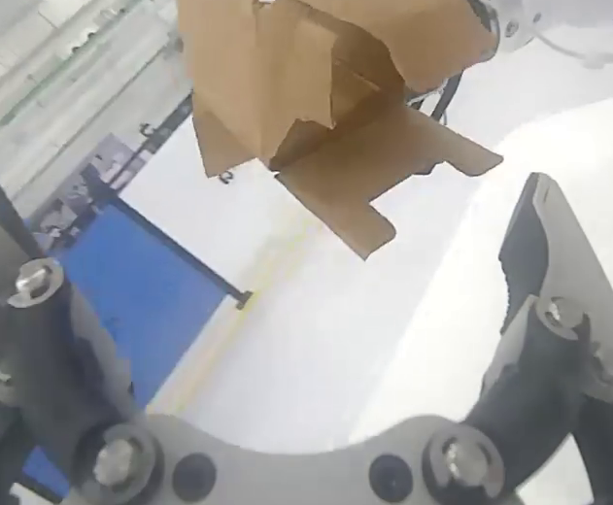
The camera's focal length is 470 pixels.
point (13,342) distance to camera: 77 mm.
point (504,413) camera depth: 76 mm.
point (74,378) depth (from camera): 75 mm.
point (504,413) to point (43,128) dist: 5848 mm.
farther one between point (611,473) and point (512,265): Point (512,265).
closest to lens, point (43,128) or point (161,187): Point (161,187).
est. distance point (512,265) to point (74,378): 93 mm.
